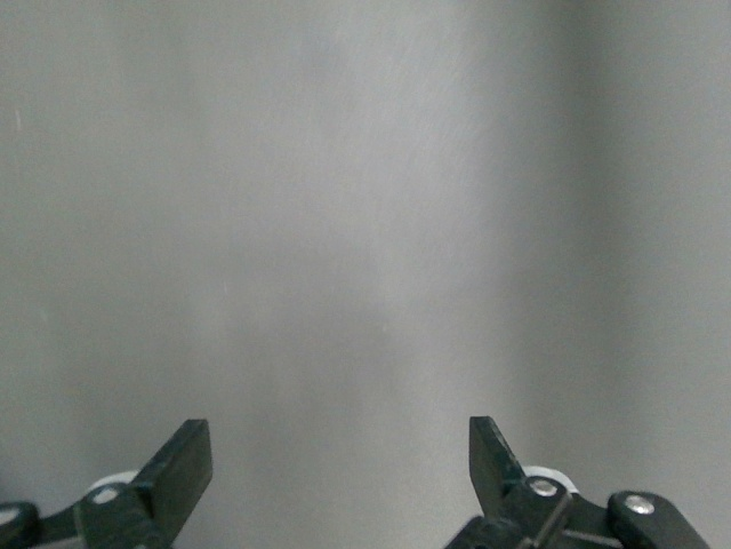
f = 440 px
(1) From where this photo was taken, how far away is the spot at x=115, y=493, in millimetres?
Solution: 105 millimetres
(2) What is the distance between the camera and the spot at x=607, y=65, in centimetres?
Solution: 33.7 centimetres
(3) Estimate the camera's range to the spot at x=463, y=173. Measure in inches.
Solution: 13.8 inches
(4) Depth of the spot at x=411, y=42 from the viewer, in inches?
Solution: 13.3 inches
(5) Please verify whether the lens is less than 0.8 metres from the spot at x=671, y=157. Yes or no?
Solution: yes
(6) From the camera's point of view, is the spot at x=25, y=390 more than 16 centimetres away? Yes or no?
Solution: yes
